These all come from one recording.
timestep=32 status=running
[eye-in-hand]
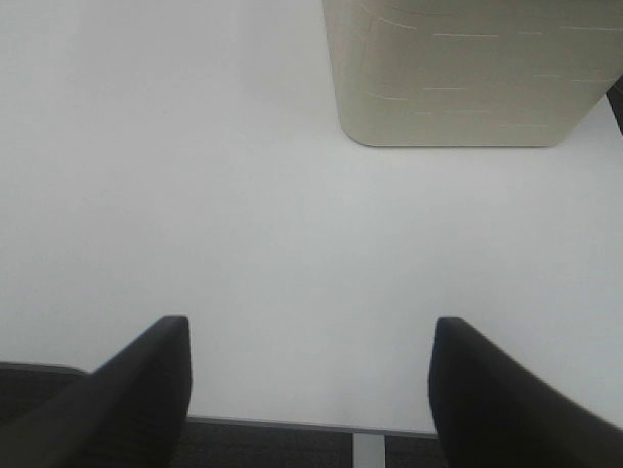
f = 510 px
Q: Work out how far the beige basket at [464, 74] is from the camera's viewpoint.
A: 32 cm
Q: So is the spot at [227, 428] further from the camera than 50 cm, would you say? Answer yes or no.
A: no
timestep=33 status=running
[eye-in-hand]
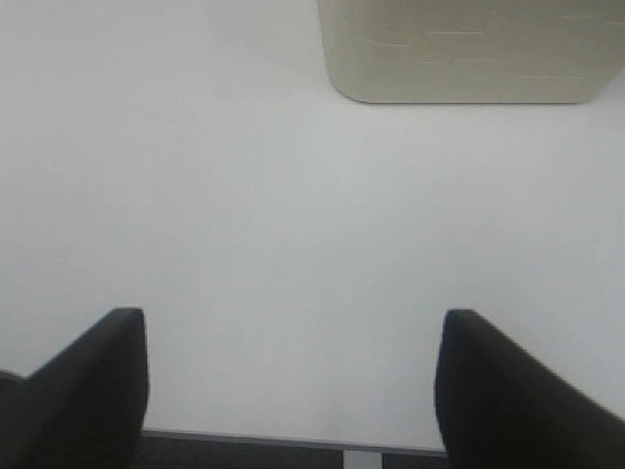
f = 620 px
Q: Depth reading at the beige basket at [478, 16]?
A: 32 cm
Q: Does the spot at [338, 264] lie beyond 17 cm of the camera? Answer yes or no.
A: yes
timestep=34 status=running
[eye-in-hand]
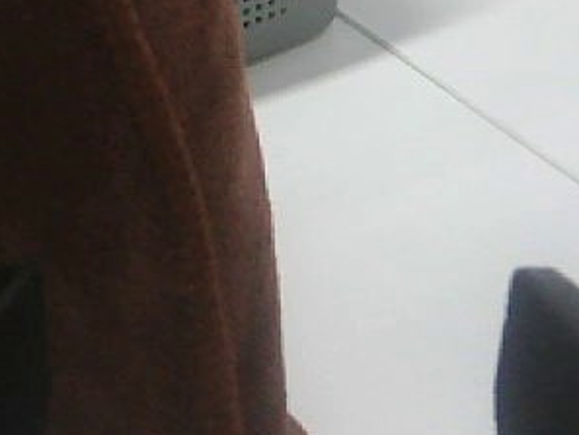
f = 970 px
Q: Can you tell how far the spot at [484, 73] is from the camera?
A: 46 cm
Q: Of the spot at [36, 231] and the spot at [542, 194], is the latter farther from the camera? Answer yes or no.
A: yes
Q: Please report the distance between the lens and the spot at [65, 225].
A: 12 cm
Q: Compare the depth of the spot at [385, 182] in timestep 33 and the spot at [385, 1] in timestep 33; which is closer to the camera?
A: the spot at [385, 1] in timestep 33
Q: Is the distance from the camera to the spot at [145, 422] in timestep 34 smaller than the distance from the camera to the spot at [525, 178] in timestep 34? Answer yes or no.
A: yes
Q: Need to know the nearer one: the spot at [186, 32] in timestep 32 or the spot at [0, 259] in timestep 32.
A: the spot at [0, 259] in timestep 32
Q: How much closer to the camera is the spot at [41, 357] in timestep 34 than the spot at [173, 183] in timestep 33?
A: 25 cm
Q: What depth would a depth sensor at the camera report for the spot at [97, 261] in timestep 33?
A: 34 cm
